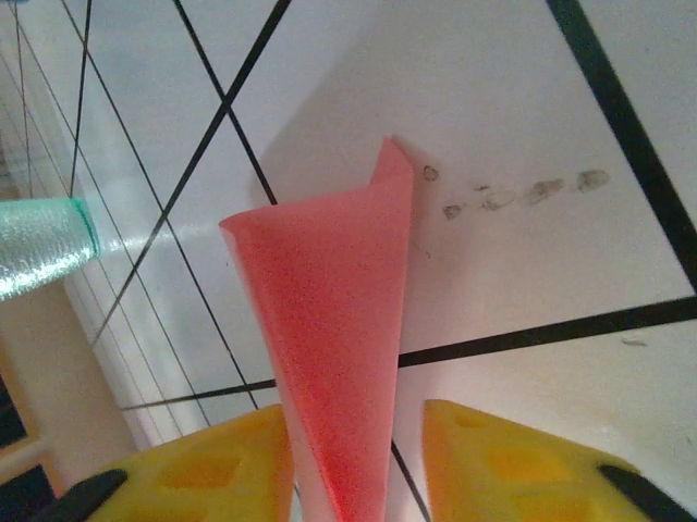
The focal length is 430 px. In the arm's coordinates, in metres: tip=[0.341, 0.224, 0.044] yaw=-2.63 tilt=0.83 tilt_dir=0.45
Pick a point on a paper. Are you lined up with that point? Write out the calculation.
Paper: at (337, 305)
Spot straight below the gripper: (357, 424)
Error right in the picture ≈ -0.009 m
Error up in the picture ≈ 0.025 m
Picture right, in the arm's axes = (cos(yaw), sin(yaw)) = (cos(-2.63), sin(-2.63)) = (-0.872, -0.490)
Picture up, in the arm's axes = (-sin(yaw), cos(yaw)) = (0.490, -0.872)
Move = error right · picture right + error up · picture up = -0.009 · (-0.872, -0.490) + 0.025 · (0.490, -0.872) = (0.020, -0.017) m
Target = tip + move = (0.341, 0.224) + (0.020, -0.017) = (0.361, 0.207) m
Distance to move = √(0.020² + (-0.017)²) = 0.026 m
Lined up (within 0.02 m)? 0.026 ≥ 0.02, so no
